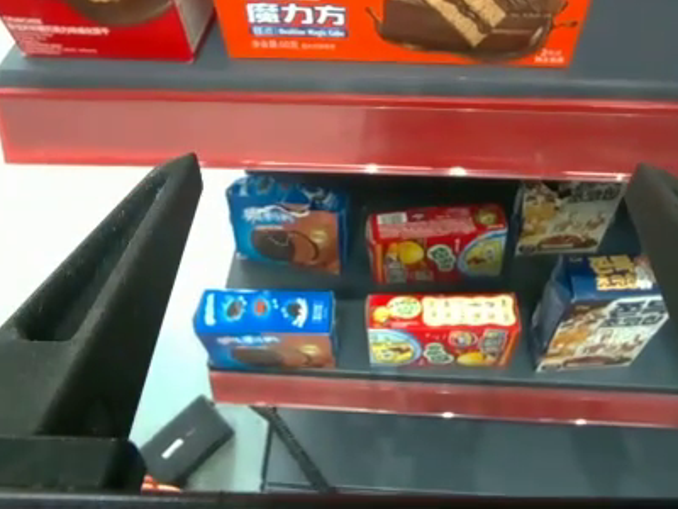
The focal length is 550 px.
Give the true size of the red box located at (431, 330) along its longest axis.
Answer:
around 157 mm
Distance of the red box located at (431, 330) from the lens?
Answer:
around 576 mm
